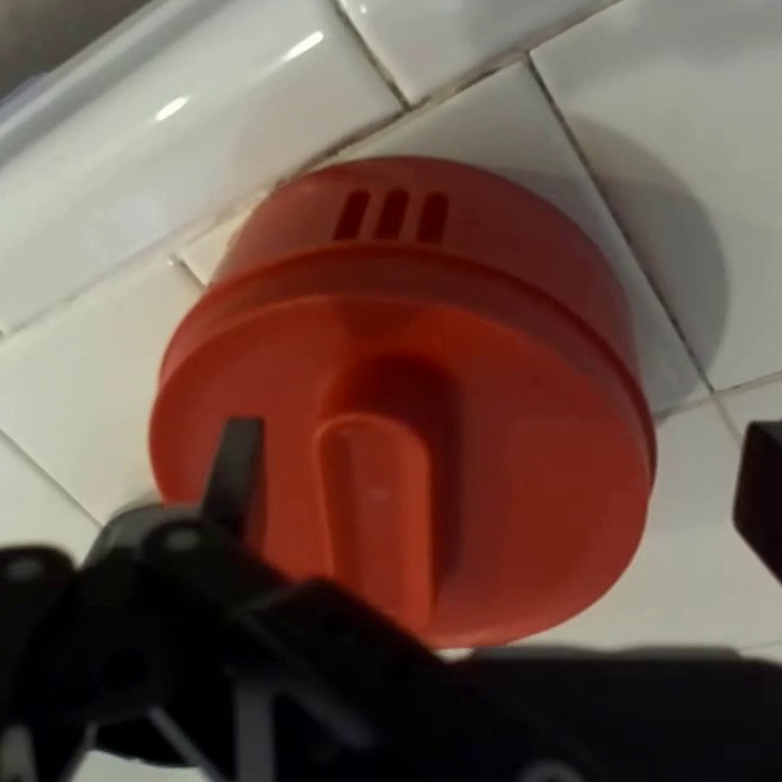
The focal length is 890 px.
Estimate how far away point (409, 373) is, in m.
0.188
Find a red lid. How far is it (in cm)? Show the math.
Pixel: (403, 326)
Opposite edges: (212, 287), (647, 497)
Apparent size = √((647 − 212)² + (497 − 287)²) = 483 px
Physical size ≈ 10.8 cm
Distance = focal length × physical size / apparent size = 890 × 10.8 / 483 = 19.9 cm
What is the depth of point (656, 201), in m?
0.217
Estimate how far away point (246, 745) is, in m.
0.098
